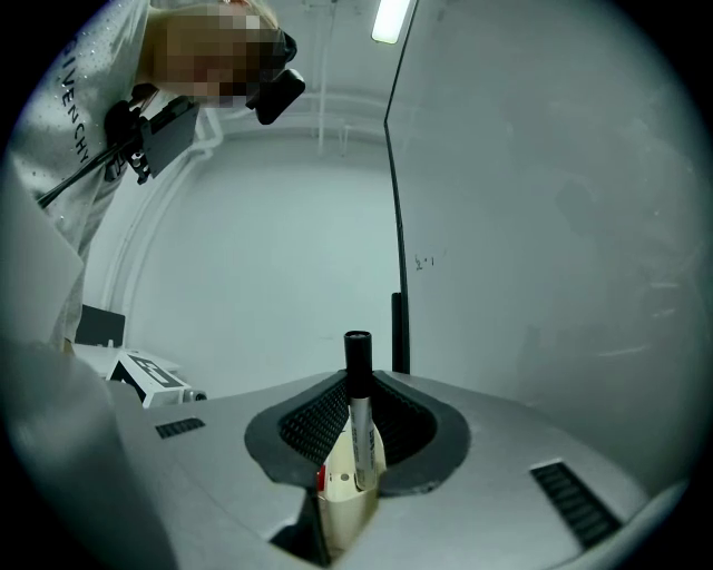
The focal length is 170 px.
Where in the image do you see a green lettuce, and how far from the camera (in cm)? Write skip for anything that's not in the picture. skip
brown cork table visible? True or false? false
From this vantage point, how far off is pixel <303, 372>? It's roughly 108.9 cm from the lens.
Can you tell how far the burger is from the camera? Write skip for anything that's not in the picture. skip
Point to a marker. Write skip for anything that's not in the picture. <360, 435>
